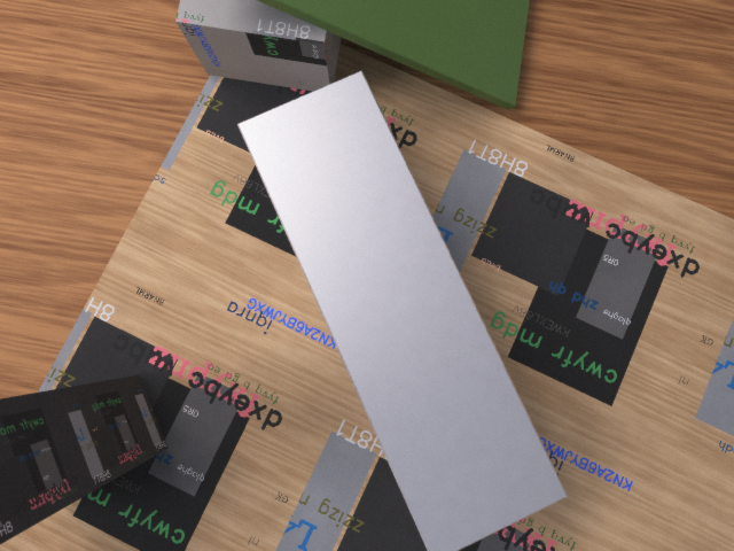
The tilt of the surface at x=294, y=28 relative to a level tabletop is 0 deg.
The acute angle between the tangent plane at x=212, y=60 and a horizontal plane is 90 deg.
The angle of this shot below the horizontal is 83 deg.
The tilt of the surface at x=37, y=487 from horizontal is 90 deg.
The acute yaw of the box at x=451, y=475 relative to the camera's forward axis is 25 deg.
